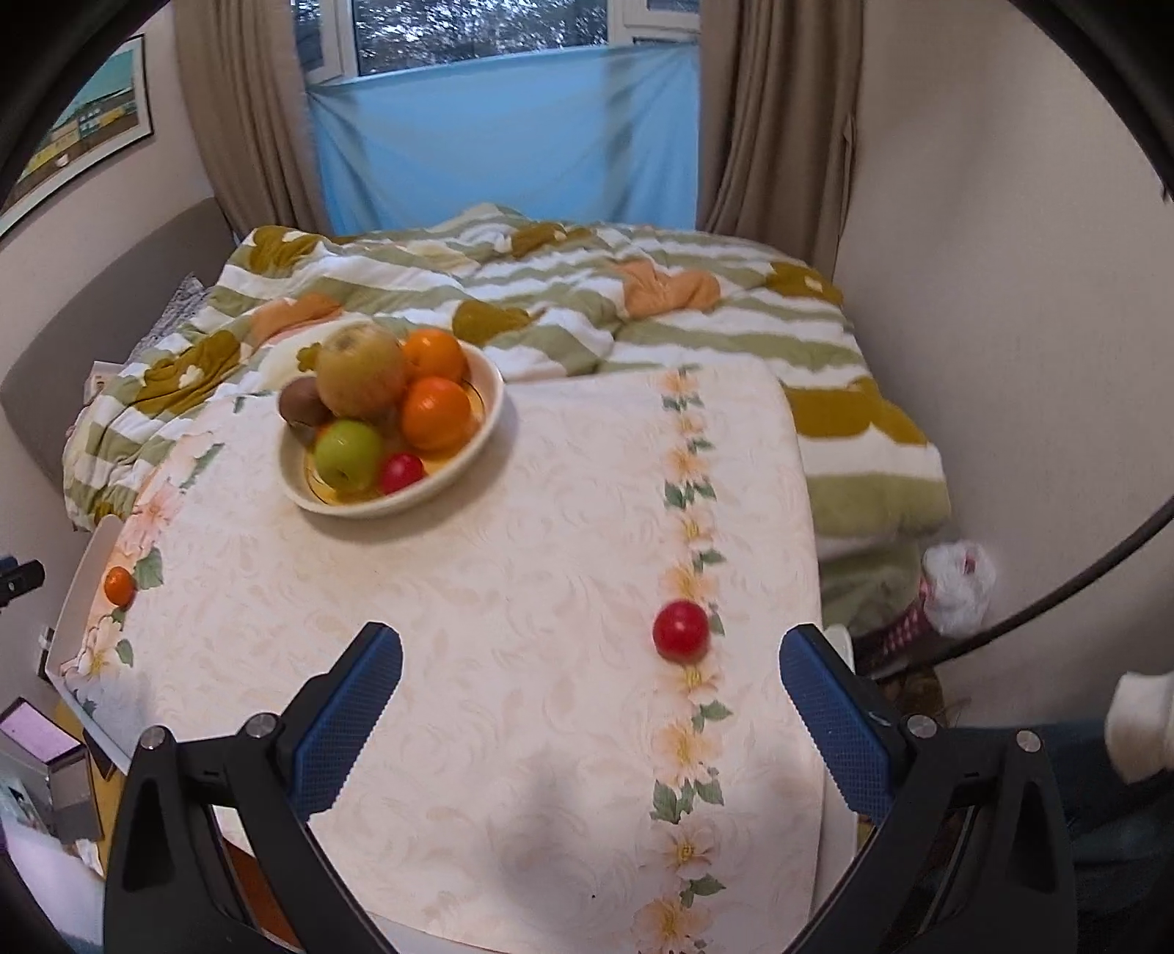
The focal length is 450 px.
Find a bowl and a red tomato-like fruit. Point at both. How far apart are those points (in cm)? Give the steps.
Bowl: at (295, 475), depth ≈ 30.9 cm
Red tomato-like fruit: at (682, 624), depth ≈ 22.9 cm
Offset across the image ≈ 30.0 cm
Depth offset = 30.9 - 22.9 = 8.0 cm
Total distance = √(offset across the image² + depth offset²) = √(30.0² + 8.0²) = 31.0 cm
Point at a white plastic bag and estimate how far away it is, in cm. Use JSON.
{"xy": [960, 571], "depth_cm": 53.0}
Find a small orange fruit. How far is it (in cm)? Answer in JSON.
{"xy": [434, 412], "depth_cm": 30.6}
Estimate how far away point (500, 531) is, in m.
0.30
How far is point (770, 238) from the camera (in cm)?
117.8
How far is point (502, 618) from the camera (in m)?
0.26
